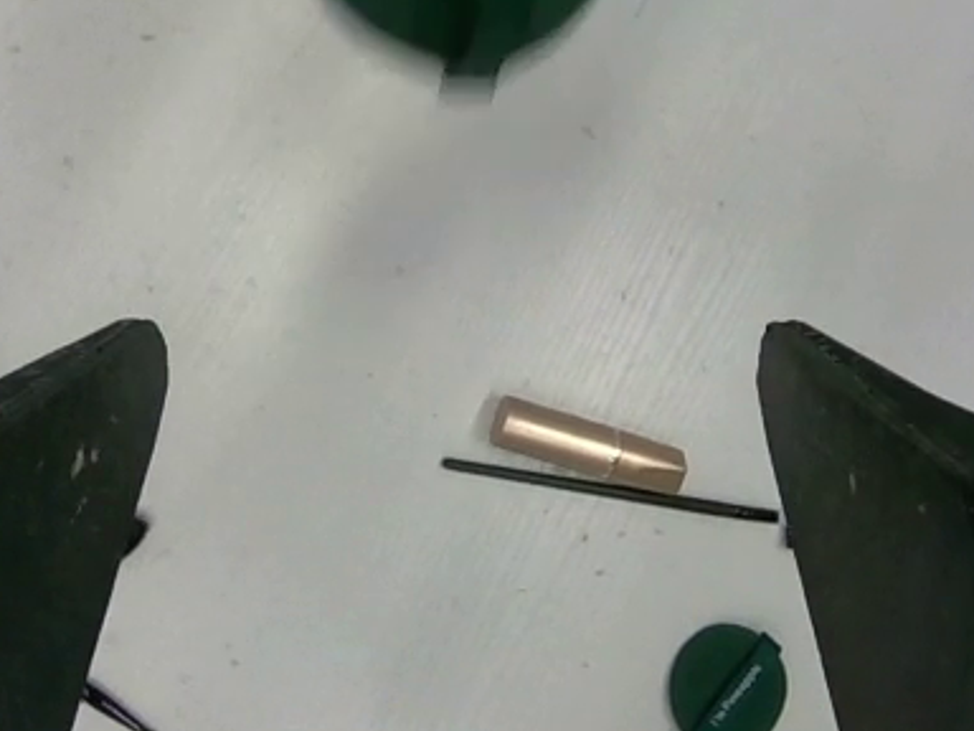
Please say whether the green disc at pixel (729,678) lies to the right of the robot's hand.
Yes

If the gripper moves 7 centimetres in the direction it points, is it still short of the green disc at pixel (729,678), or not?
No

